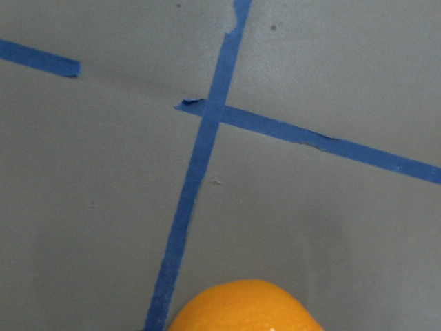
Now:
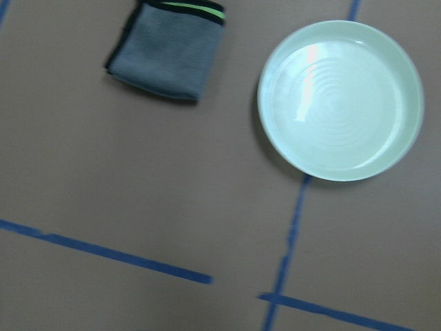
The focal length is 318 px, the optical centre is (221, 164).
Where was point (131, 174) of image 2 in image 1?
out of view
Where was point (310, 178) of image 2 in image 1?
out of view
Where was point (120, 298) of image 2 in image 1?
out of view
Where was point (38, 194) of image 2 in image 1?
out of view
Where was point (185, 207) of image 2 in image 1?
out of view
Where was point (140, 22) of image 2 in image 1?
out of view
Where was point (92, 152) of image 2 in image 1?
out of view
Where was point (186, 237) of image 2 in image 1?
out of view
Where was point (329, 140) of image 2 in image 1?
out of view
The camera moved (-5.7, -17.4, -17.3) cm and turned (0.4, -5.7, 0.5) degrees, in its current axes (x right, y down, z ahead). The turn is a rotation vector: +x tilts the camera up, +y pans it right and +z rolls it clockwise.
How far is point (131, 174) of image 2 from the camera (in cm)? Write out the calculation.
Same point in image 1: out of view, so can't triangulate
Estimated depth ≈ 35.4 cm
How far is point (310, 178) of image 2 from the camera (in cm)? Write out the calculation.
Same point in image 1: out of view, so can't triangulate
Estimated depth ≈ 36.2 cm
